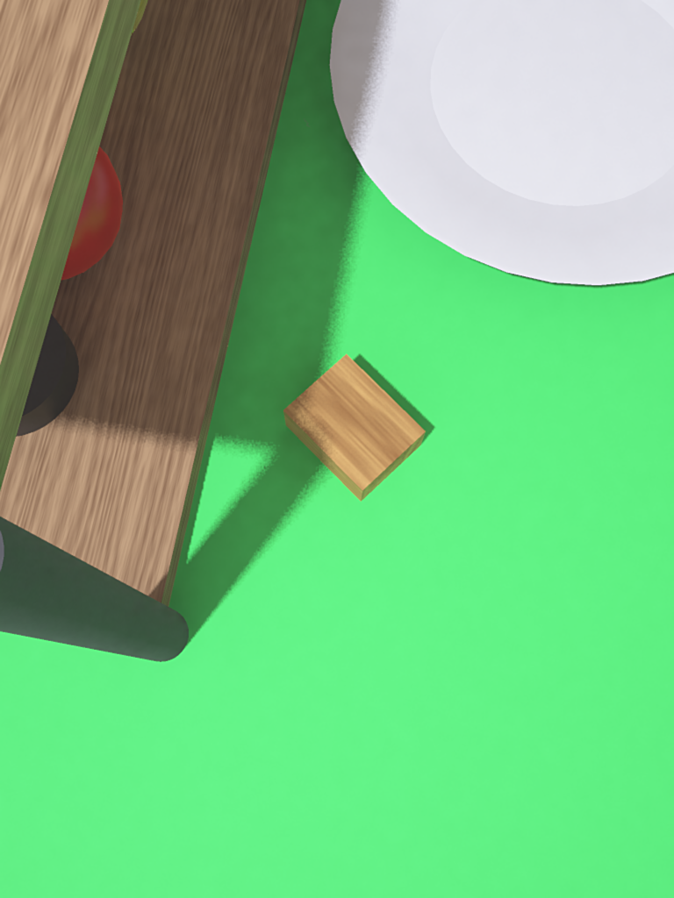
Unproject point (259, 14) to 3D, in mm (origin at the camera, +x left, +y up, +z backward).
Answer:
(37, 205, -424)

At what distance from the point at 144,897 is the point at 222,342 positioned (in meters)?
0.220

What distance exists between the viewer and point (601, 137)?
1.381 ft

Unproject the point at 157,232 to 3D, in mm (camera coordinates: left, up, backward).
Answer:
(79, 95, -393)

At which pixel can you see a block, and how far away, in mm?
[354,427], 365 mm

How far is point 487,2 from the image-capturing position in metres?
0.441

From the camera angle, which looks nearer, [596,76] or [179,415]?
[179,415]

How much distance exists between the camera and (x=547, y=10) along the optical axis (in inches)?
17.31

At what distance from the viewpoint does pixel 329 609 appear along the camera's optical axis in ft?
1.202

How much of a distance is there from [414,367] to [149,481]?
0.124 meters

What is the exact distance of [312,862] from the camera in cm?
34.1

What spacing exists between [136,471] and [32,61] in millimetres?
200

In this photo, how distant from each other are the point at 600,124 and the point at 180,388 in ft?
0.768

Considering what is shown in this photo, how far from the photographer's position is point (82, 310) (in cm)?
38.3

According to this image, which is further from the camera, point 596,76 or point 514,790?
point 596,76

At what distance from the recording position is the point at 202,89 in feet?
1.354

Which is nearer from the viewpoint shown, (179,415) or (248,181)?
(179,415)

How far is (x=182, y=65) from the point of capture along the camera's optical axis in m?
0.416
